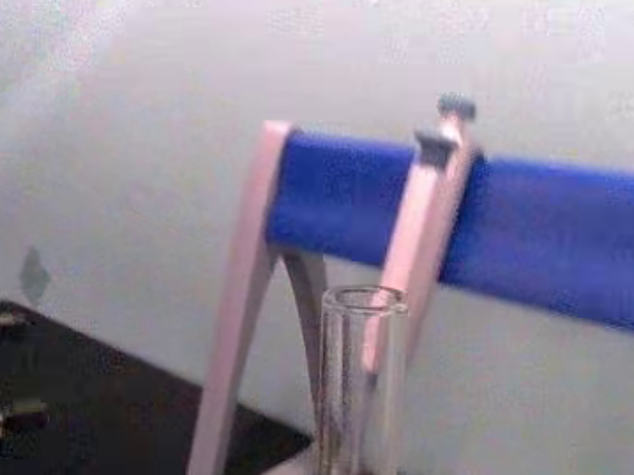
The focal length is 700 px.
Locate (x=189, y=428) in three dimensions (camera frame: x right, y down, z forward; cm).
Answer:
(-11.1, 16.8, 60.0)

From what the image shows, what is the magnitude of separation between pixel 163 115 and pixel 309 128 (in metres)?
0.179

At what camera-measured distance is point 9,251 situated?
893 millimetres

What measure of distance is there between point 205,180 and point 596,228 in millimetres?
404

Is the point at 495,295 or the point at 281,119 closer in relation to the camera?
the point at 495,295

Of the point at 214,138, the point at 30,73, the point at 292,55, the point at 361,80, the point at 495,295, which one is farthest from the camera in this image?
the point at 30,73

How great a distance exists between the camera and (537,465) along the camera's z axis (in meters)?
0.466

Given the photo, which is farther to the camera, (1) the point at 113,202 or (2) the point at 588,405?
(1) the point at 113,202

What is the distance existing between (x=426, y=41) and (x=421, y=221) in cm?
19.3

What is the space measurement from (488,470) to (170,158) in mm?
398

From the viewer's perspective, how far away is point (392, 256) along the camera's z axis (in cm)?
33.4

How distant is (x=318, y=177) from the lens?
16.04 inches

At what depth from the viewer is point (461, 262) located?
343 millimetres

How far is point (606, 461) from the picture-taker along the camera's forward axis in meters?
0.436

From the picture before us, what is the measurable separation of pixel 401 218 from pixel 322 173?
8.7 cm

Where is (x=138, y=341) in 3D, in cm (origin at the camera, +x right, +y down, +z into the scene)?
(-19.3, 11.4, 74.8)

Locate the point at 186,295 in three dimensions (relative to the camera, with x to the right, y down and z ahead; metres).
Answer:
(-0.128, 0.058, 0.683)

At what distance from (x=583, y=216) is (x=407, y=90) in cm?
21.1

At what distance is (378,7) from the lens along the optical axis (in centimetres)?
49.5

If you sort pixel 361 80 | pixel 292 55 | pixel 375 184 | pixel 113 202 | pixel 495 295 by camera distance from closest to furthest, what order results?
pixel 495 295, pixel 375 184, pixel 361 80, pixel 292 55, pixel 113 202

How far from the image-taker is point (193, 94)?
63.1 cm

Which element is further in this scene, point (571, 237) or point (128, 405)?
point (128, 405)

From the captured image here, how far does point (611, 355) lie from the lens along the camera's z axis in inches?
16.75
